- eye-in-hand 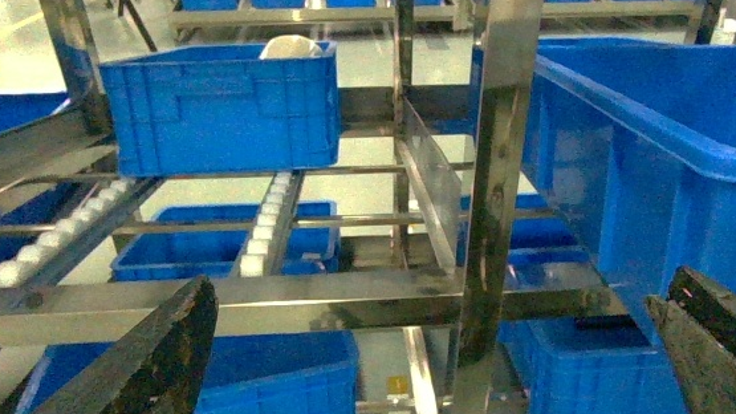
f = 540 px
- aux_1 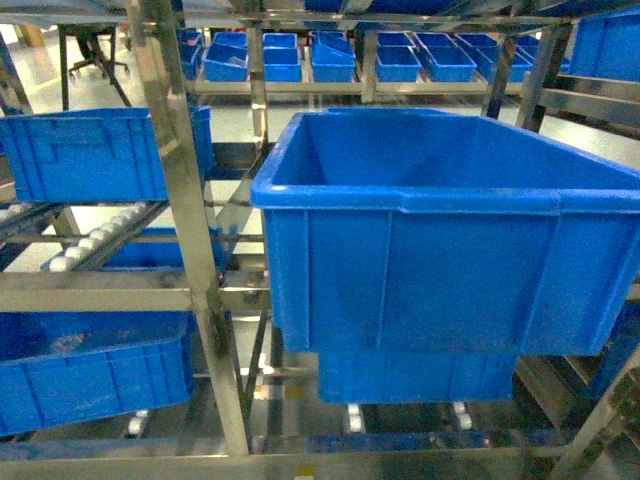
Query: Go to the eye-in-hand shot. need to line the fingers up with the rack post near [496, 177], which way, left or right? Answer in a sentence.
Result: Aligning the TCP with the rack post near [496, 177] requires a shift to the right.
